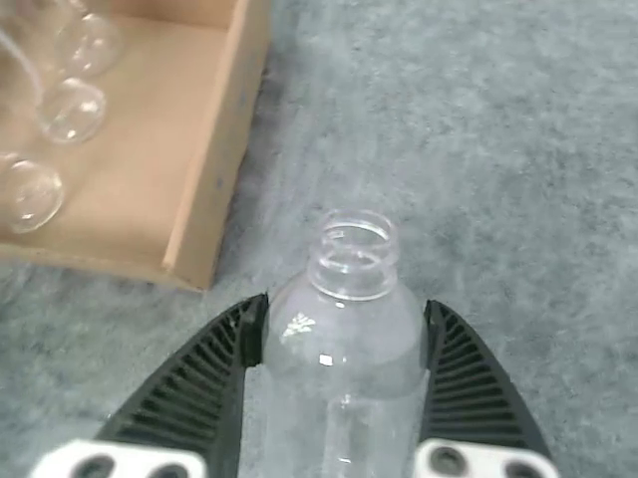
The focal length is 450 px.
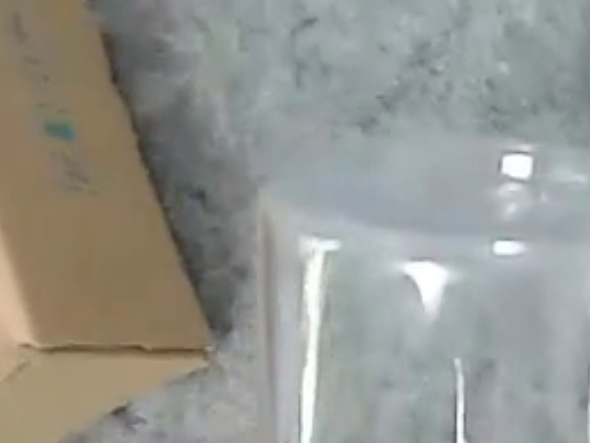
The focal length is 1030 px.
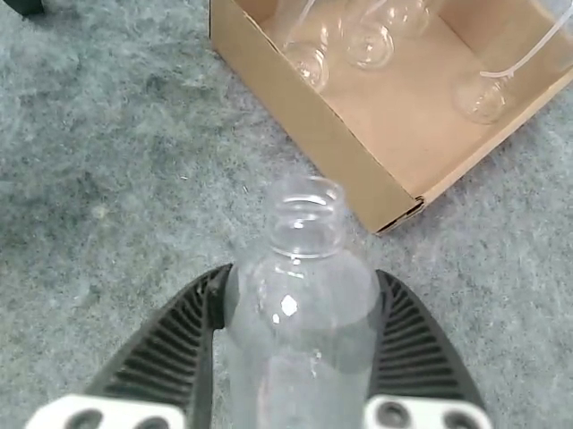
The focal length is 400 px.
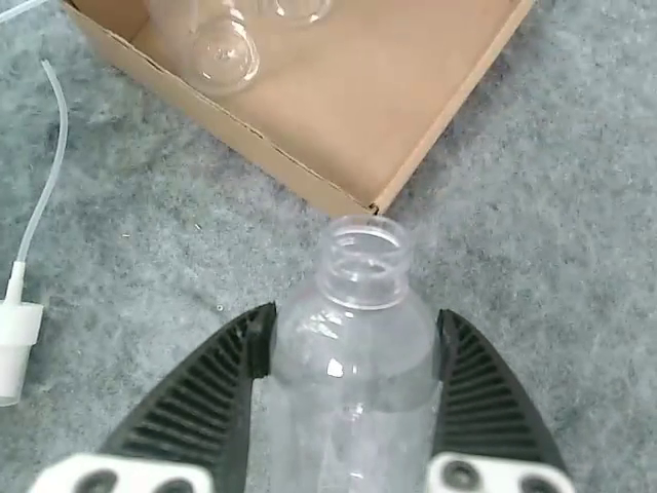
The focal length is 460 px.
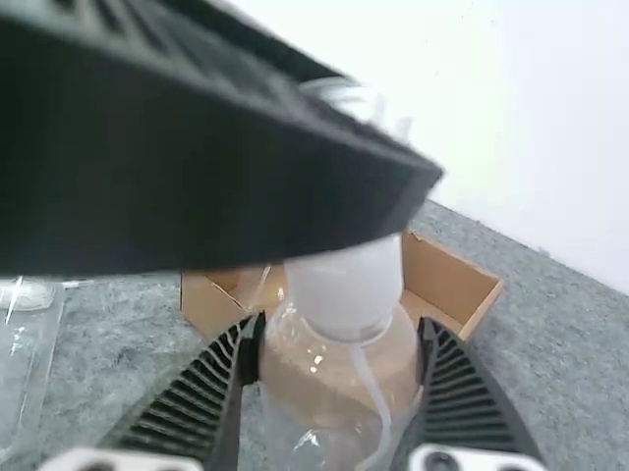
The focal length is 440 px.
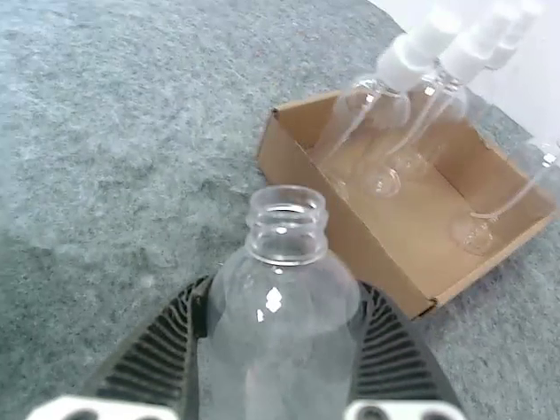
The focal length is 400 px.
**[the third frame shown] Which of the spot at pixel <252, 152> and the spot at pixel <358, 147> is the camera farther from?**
The spot at pixel <252, 152>, it's more distant.

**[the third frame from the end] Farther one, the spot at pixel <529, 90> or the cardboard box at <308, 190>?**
The spot at pixel <529, 90> sits farther back.

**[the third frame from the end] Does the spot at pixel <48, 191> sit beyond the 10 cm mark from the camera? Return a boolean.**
true

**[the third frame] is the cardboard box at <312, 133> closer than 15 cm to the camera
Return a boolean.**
false

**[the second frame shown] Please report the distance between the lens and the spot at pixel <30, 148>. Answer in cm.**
Close to 21 cm.

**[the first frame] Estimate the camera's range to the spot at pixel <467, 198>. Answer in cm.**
Roughly 24 cm.

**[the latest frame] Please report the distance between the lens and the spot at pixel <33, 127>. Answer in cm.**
About 26 cm from the camera.

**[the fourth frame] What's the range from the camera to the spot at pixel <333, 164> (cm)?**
Looks like 23 cm.

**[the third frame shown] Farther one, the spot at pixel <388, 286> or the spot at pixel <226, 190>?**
The spot at pixel <226, 190> is deeper.

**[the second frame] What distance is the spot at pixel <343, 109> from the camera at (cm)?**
I'd estimate 22 cm.

